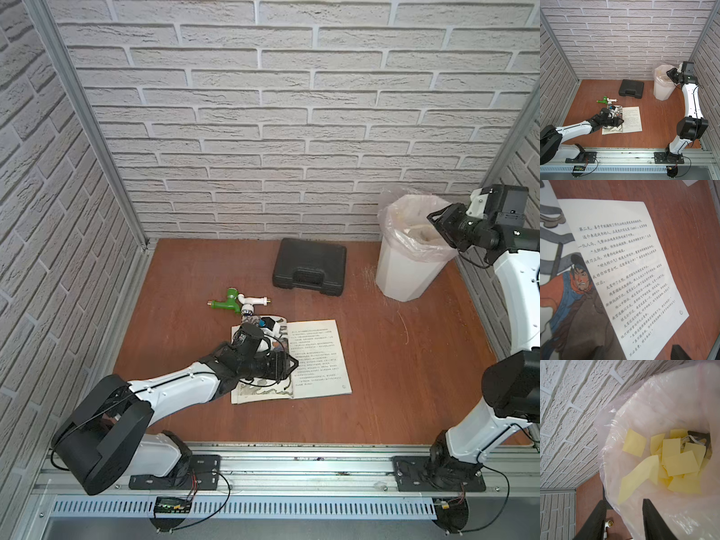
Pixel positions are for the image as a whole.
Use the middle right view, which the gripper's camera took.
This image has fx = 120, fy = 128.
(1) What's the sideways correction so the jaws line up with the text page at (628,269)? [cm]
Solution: Around 1.7 centimeters left.
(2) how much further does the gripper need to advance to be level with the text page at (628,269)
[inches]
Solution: 3.8 inches in the pointing direction.
